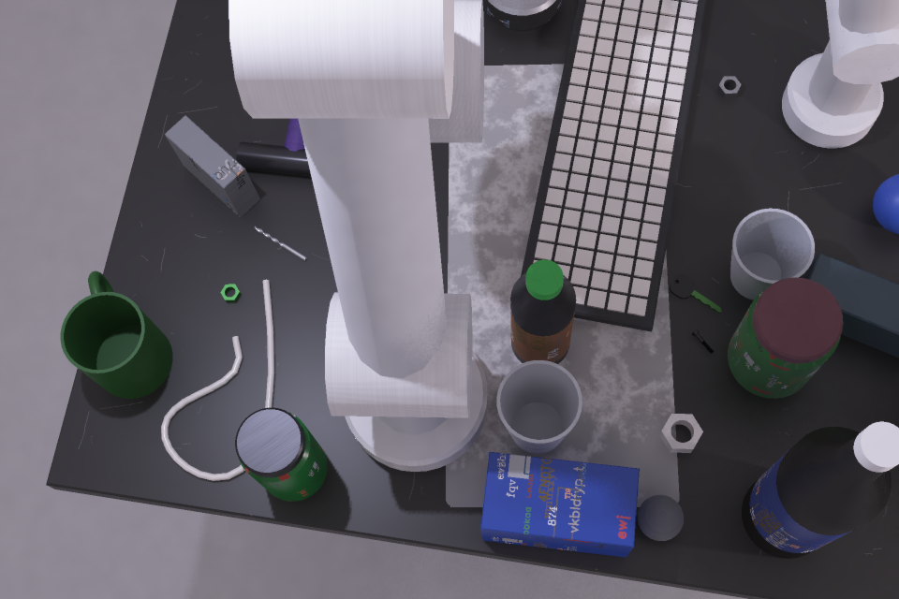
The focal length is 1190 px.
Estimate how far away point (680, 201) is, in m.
1.154
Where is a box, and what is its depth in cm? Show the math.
Location: (213, 166)
Endpoints: (171, 128), (254, 203)
Size in the image = √((254 − 171)² + (203 − 128)²) = 112 px
Real size ≈ 10.6 cm
Depth = focal length × real size ÷ size in the image = 1190 × 10.6 ÷ 112 = 112.6 cm
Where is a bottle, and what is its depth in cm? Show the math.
Location: (821, 489)
Endpoints: (800, 439), (850, 532)
Size in the image = √((850 − 800)² + (532 − 439)²) = 106 px
Real size ≈ 7.4 cm
Depth = focal length × real size ÷ size in the image = 1190 × 7.4 ÷ 106 = 83.1 cm
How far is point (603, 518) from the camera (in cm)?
98.5
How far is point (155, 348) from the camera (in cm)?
107.7
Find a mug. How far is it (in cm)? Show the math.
Location: (112, 340)
Endpoints: (73, 306), (161, 384)
Size in the image = √((161 − 73)² + (384 − 306)²) = 118 px
Real size ≈ 11.0 cm
Depth = focal length × real size ÷ size in the image = 1190 × 11.0 ÷ 118 = 110.9 cm
